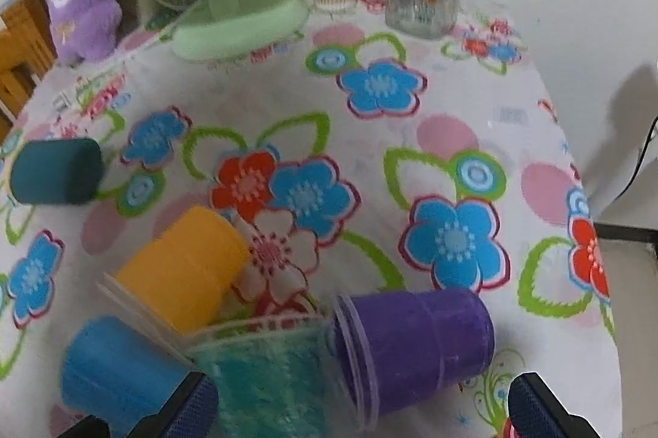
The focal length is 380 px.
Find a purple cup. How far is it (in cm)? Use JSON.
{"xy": [413, 345], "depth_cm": 16.6}
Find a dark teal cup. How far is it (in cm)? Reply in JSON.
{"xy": [56, 169], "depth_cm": 23.5}
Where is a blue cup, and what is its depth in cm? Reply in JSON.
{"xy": [118, 373], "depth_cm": 16.2}
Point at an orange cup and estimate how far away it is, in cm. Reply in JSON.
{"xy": [182, 264], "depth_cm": 19.1}
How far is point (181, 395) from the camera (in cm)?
9.3
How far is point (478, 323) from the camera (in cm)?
18.2
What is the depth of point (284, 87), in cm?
32.1
